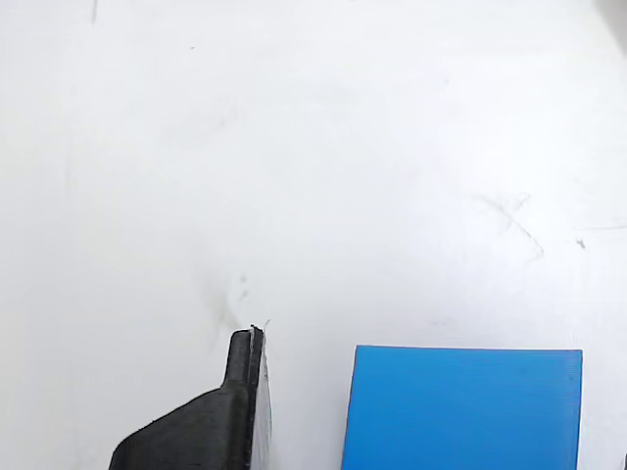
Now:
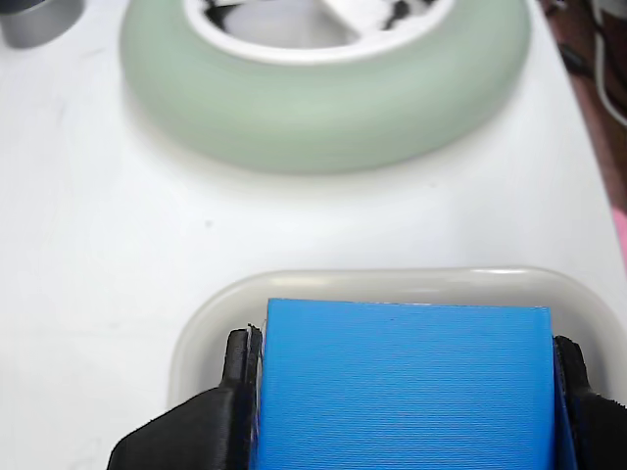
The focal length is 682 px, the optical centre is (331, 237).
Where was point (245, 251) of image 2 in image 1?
out of view
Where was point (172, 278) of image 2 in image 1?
out of view
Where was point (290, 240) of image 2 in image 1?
out of view
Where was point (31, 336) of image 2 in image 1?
out of view
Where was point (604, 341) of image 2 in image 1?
out of view
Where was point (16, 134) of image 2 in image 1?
out of view
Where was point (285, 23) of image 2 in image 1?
out of view
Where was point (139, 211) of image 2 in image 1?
out of view
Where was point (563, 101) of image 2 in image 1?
out of view
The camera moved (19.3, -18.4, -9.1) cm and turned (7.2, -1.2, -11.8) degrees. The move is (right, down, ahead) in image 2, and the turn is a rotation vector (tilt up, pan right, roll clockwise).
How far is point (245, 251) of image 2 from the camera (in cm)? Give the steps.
Match in image 1: out of view, so can't triangulate
Depth by eye ≈ 41.8 cm
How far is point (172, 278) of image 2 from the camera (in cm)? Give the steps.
Match in image 1: out of view, so can't triangulate
Depth by eye ≈ 41.2 cm
